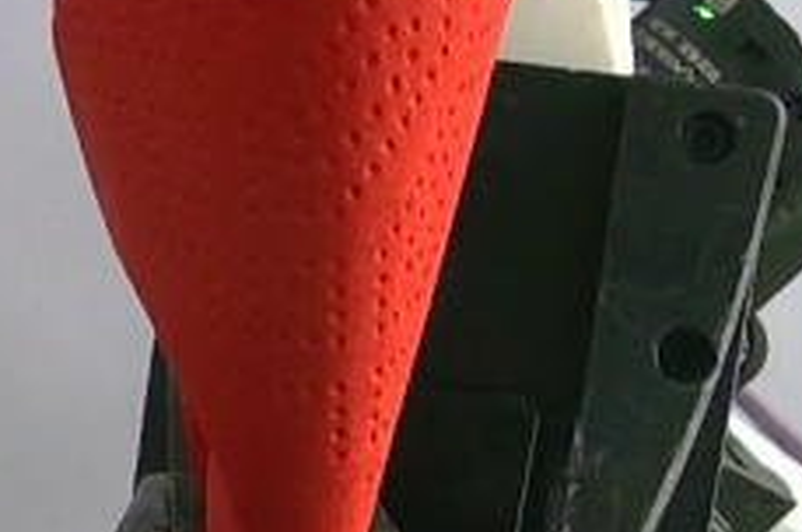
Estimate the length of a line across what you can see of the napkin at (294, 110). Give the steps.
Actual size: about 2.8 cm
Edge pixels: (71, 110), (481, 110)
Apparent size = 481 - 71 = 410 px
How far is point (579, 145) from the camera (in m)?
0.199
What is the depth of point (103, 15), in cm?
8.9
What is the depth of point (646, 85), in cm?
19.4
